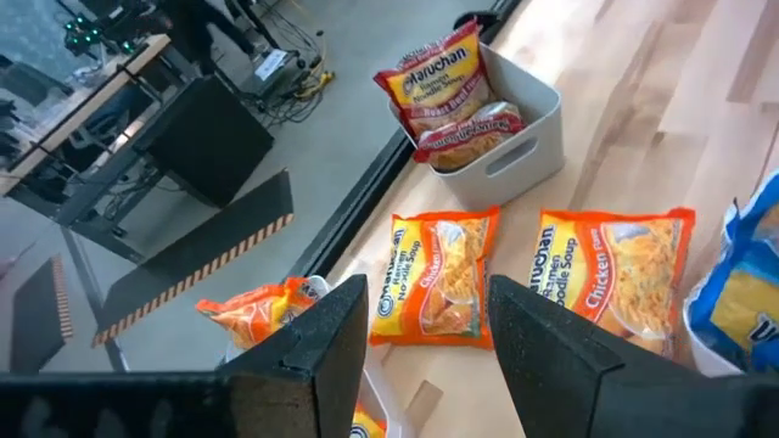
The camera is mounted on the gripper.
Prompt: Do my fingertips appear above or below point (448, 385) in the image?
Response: In the image, the fingertips are above point (448, 385).

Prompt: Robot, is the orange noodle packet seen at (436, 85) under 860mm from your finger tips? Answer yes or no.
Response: yes

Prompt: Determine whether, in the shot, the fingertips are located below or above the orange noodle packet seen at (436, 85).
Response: The fingertips appear below the orange noodle packet seen at (436, 85) in the shot.

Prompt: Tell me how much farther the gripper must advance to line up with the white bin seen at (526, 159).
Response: 286mm ahead.

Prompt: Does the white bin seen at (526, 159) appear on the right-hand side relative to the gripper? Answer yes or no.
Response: yes

